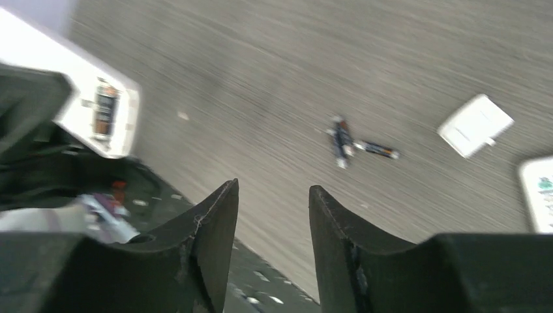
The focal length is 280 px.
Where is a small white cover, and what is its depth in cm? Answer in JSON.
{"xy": [475, 124], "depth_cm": 25.4}
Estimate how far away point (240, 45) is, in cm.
35.7
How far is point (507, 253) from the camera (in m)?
0.033
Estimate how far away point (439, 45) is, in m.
0.266
